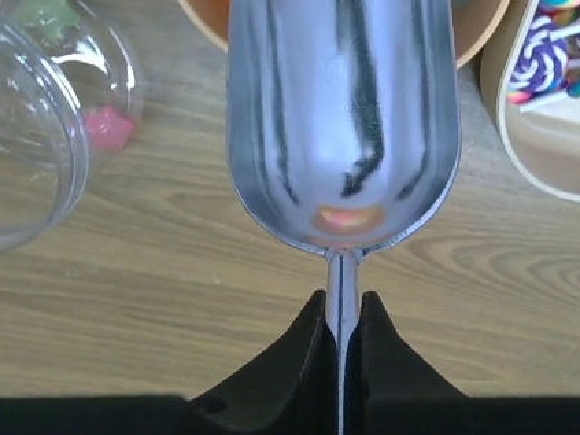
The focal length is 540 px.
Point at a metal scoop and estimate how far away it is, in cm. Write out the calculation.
Pixel: (344, 140)
Endpoints: (232, 177), (453, 177)
Apparent size = 453 − 232 = 221 px
Real size ≈ 5.3 cm
Depth = focal length × real size ÷ apparent size = 540 × 5.3 ÷ 221 = 13.0 cm
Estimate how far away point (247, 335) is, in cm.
28.3
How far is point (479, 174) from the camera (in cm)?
23.5
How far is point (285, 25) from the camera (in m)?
0.125
